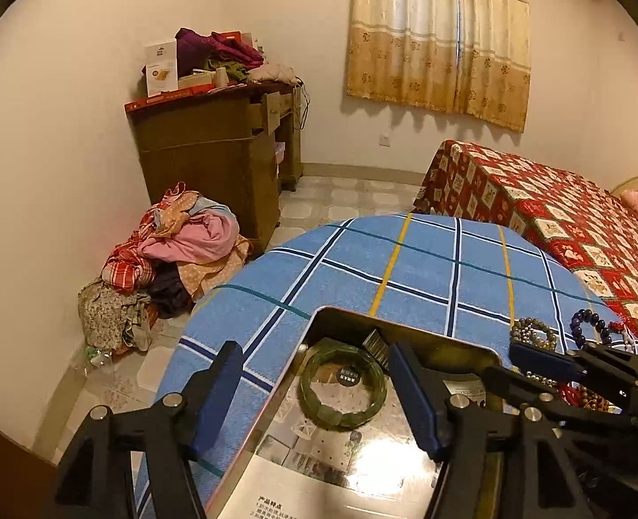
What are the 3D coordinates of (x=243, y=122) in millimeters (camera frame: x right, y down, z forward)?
(-285, -526, 919)

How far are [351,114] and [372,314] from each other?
2014 millimetres

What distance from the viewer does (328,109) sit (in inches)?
73.87

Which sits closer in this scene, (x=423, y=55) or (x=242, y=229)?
(x=242, y=229)

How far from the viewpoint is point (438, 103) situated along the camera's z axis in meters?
1.65

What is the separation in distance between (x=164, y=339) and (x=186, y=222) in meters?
0.47

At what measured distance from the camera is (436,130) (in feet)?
6.09

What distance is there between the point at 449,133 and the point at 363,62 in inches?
34.45

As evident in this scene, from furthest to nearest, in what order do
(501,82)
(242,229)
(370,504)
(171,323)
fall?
1. (501,82)
2. (242,229)
3. (171,323)
4. (370,504)

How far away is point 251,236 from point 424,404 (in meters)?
1.23

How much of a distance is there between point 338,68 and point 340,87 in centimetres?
15.4

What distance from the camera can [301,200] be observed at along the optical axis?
184.3 cm

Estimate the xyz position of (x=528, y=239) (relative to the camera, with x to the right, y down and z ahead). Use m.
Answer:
(0.515, -0.057, 0.526)

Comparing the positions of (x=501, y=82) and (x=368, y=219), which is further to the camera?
(x=501, y=82)

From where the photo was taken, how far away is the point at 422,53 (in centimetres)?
144.0

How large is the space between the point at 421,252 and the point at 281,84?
1.31 metres

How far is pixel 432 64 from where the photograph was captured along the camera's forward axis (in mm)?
1473

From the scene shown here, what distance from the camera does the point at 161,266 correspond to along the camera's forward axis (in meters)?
0.94

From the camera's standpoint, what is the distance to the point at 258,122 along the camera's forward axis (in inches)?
37.26

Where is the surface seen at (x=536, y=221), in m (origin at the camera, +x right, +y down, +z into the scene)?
(0.516, -0.099, 0.494)

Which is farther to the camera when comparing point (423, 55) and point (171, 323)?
point (423, 55)

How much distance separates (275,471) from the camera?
5.22 inches

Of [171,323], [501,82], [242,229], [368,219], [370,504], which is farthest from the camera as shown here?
[501,82]
